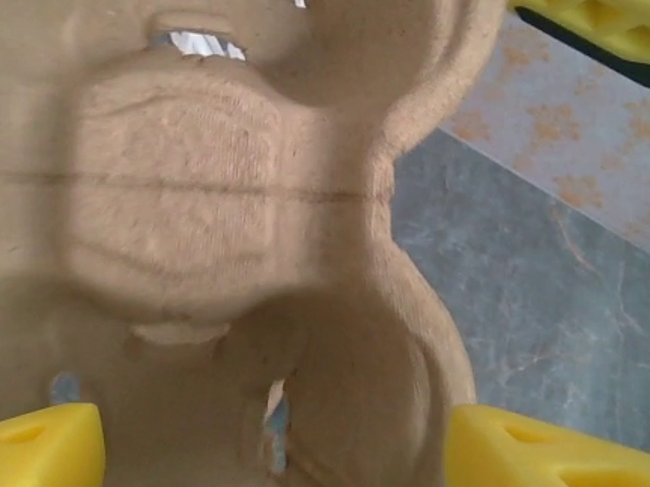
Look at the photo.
Gripper needs to face the brown pulp cup carrier at (163, 226). What's the shift across and up/down? -> 1.7 centimetres left, 3.0 centimetres up
How much farther forward along the gripper's pointing direction is the brown pulp cup carrier at (163, 226) than the fingertips? -> 1.2 centimetres
